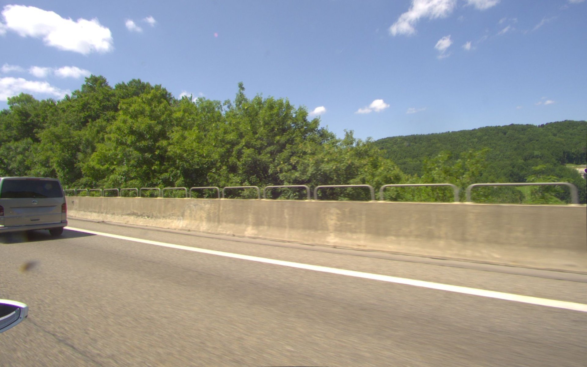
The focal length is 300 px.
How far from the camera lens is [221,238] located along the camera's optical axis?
372 inches

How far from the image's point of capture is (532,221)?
575 centimetres

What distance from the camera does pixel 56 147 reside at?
41.2 metres

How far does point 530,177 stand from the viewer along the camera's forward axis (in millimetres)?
22102

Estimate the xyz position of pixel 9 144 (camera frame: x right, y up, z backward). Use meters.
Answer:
(-50.24, 7.56, -53.12)

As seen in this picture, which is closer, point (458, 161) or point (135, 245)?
point (135, 245)

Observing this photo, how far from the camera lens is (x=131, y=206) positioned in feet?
45.9

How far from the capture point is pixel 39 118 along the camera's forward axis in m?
60.4

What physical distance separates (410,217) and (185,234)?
7.33 metres

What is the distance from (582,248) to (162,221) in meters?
12.6

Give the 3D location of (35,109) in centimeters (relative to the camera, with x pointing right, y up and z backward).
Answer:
(-5246, 1541, -6084)

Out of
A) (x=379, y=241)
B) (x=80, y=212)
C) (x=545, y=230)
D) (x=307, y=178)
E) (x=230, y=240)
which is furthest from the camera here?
(x=80, y=212)

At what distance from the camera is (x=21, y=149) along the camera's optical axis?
173 ft

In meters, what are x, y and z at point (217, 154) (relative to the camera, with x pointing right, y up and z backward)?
(-4.82, 2.07, -18.88)

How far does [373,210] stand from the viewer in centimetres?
743

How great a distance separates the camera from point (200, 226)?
10859 mm

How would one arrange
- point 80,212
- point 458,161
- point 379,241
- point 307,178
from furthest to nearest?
point 458,161 > point 80,212 > point 307,178 > point 379,241

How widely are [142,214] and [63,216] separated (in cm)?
374

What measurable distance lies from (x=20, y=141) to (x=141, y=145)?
54.7 meters

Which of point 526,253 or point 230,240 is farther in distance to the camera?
point 230,240

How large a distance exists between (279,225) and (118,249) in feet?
14.0

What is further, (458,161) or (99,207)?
(458,161)

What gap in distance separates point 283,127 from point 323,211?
462 inches
